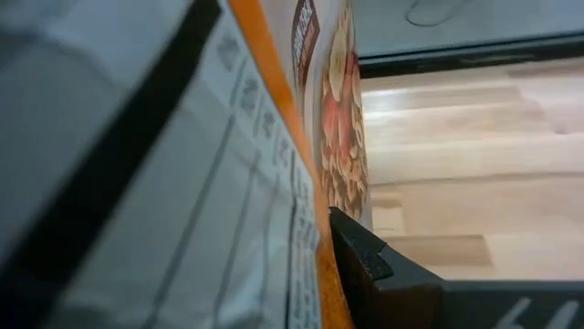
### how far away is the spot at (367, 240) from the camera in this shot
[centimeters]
7.6

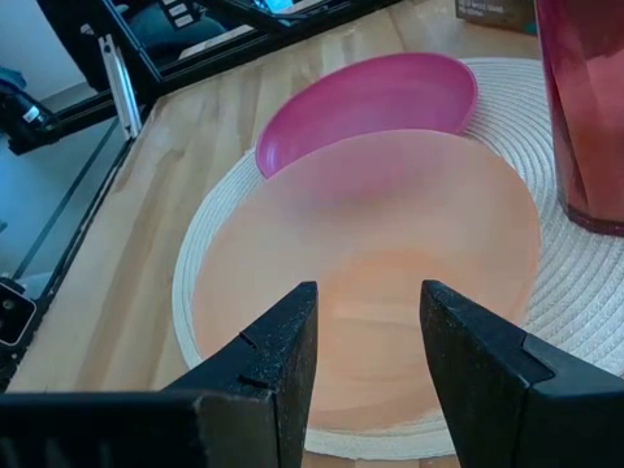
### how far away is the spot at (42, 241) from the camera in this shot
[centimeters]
254.6

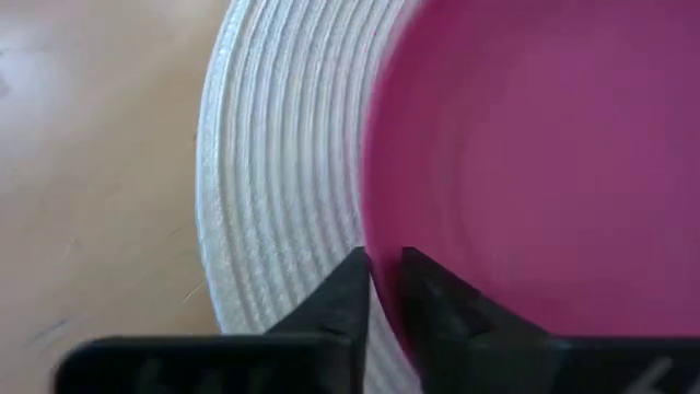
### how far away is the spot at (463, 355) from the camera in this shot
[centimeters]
5.9

